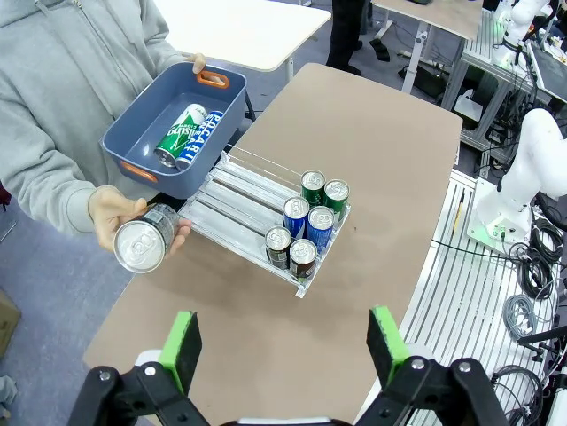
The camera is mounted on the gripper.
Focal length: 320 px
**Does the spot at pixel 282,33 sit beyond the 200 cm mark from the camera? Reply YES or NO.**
NO

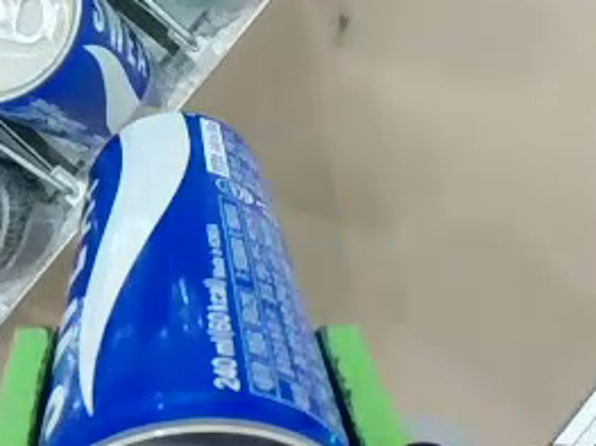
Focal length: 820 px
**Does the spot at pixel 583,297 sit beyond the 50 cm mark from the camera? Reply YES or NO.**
NO

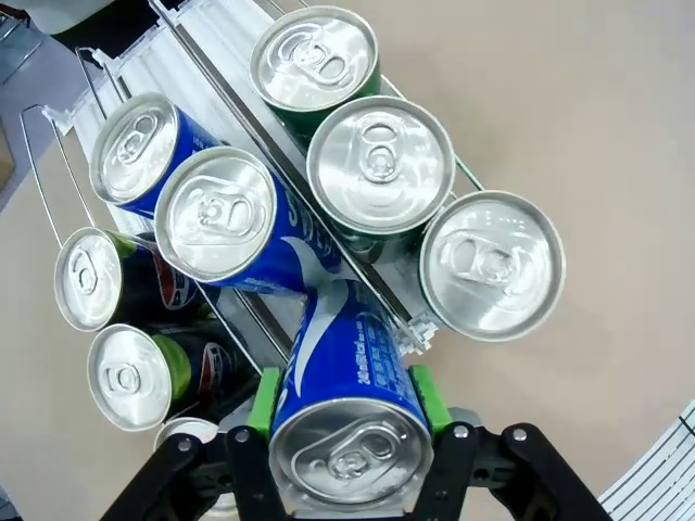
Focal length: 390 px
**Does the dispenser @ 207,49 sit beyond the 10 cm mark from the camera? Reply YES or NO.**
YES

